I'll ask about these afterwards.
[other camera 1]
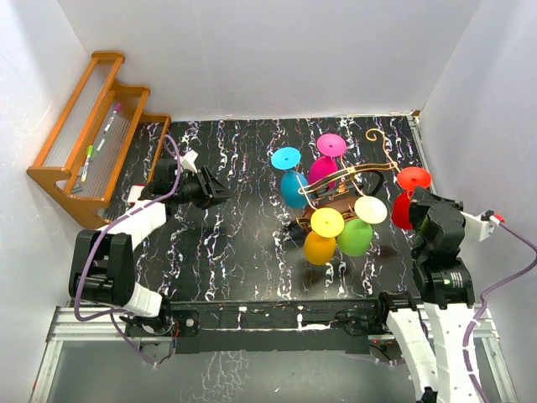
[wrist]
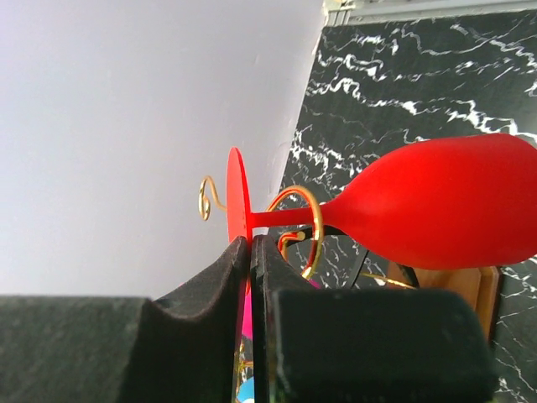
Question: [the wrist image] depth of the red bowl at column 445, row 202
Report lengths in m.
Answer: 0.170

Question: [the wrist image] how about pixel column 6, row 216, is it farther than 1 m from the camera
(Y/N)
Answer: N

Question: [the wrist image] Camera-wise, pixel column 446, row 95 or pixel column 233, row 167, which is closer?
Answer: pixel column 233, row 167

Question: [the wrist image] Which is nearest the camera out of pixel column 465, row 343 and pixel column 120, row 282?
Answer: pixel column 465, row 343

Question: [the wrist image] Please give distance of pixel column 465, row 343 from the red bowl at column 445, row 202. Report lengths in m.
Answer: 0.158

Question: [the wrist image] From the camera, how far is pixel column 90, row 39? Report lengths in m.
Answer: 0.550

